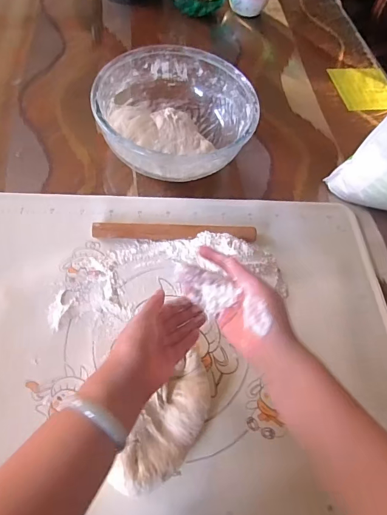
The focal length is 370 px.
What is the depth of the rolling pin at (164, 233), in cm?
61.3
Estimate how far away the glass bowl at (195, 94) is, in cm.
68.5
